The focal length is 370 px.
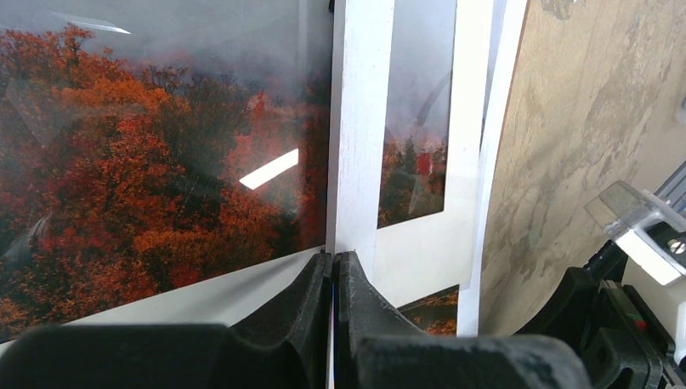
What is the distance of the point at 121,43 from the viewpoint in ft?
0.35

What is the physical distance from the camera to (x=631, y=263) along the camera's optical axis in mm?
194

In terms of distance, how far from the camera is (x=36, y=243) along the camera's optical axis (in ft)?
0.35

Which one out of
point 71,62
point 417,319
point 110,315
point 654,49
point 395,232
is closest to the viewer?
point 71,62

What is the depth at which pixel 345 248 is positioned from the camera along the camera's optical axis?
0.16 m

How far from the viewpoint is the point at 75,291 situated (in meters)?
0.12

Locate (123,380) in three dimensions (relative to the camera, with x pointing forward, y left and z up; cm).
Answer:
(3.1, 1.8, -1.6)

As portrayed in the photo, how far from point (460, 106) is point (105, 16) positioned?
15.2cm

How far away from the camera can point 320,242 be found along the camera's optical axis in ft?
0.53

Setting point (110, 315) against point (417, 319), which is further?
point (417, 319)

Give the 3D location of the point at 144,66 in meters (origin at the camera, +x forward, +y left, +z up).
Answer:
(0.110, 0.059, 0.038)

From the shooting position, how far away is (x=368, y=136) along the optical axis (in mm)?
156

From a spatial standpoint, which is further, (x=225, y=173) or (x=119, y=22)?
(x=225, y=173)

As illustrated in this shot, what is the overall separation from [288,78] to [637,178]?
1.305 feet

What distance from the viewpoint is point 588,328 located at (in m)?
0.21

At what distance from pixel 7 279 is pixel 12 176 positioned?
30mm

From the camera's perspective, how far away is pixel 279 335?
7.0 centimetres

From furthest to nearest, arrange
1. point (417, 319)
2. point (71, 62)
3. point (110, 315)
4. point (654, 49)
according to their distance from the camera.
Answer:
point (654, 49)
point (417, 319)
point (110, 315)
point (71, 62)

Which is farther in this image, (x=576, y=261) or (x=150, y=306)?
(x=576, y=261)

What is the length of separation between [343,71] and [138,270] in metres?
0.10

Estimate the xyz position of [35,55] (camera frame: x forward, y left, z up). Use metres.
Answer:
(0.097, 0.080, 0.036)

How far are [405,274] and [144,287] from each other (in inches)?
4.94
